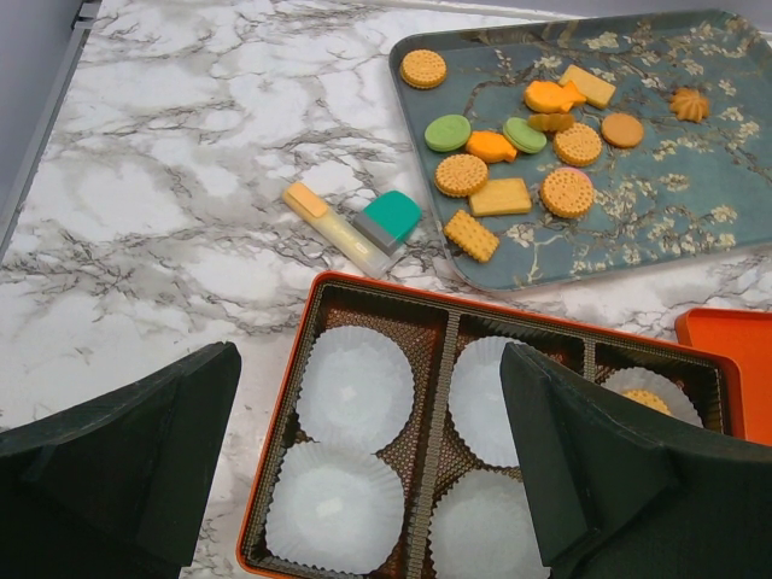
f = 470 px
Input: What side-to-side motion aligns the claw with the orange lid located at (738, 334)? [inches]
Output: Right: 12.4 inches.
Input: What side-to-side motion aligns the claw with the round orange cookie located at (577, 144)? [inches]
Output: Right: 7.5 inches.
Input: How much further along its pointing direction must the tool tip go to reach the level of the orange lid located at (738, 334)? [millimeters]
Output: About 157 millimeters.
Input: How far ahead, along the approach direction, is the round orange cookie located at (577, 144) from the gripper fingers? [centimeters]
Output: About 33.0 centimeters.
